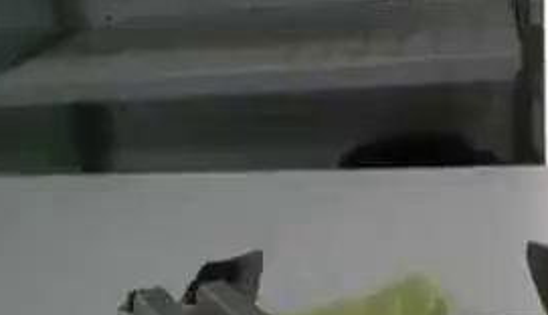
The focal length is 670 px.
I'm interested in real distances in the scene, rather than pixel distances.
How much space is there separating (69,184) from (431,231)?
1.007ft

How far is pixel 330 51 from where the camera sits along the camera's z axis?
3.405ft

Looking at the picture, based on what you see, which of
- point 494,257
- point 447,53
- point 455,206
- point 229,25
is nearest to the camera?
point 494,257

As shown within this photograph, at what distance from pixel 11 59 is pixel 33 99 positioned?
0.189 metres

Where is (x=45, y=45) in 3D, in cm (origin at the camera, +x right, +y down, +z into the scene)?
(-43.5, -22.0, 137.7)

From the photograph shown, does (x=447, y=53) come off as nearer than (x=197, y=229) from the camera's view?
No

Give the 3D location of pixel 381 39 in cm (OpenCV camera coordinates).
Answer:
(17.1, -18.7, 104.4)

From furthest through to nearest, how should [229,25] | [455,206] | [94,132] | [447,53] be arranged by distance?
[94,132], [229,25], [447,53], [455,206]

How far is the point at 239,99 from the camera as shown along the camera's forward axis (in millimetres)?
1416

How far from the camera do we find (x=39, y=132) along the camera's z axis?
4.448 ft

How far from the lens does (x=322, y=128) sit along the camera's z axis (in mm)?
1382

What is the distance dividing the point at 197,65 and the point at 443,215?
0.728 meters

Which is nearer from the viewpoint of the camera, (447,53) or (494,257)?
(494,257)

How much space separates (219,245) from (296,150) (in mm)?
989

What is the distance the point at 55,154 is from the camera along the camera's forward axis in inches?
55.07

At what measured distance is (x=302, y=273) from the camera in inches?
15.29

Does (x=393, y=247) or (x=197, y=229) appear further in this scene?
(x=197, y=229)

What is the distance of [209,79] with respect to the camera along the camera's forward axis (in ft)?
3.416

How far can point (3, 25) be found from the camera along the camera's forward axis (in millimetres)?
1282

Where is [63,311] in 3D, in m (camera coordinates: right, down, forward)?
(-0.114, 0.085, 0.400)

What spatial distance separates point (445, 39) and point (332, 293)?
0.709 m

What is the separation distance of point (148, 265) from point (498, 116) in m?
0.983

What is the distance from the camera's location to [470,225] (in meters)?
0.402
